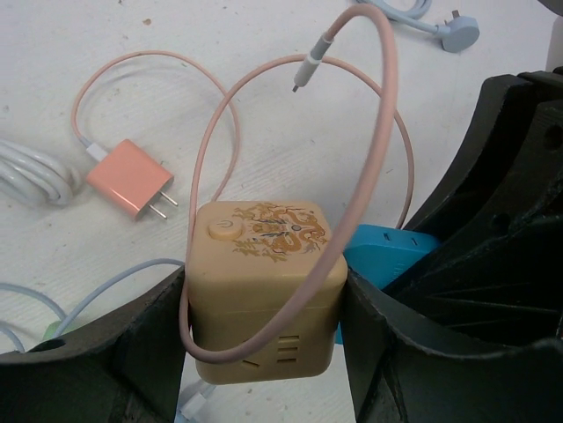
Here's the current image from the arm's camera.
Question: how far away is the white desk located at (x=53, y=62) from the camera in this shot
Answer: 26.0 centimeters

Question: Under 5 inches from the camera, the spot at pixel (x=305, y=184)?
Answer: no

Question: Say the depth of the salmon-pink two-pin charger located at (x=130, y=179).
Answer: 23.6 centimeters

